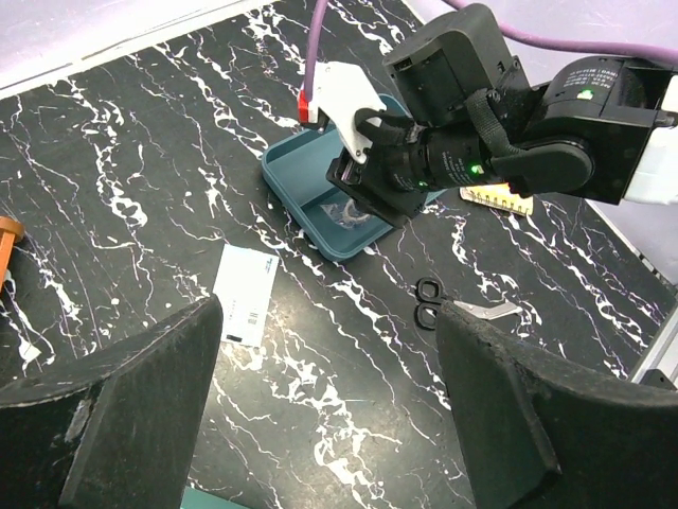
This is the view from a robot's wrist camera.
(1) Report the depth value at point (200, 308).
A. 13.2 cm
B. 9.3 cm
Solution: A
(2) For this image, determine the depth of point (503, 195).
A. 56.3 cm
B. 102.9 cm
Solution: A
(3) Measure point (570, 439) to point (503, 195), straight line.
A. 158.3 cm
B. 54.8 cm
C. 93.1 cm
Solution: B
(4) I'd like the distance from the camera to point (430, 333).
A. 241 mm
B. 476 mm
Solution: B
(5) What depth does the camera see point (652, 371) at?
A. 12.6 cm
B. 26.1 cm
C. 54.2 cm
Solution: C
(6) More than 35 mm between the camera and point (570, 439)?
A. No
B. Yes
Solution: B
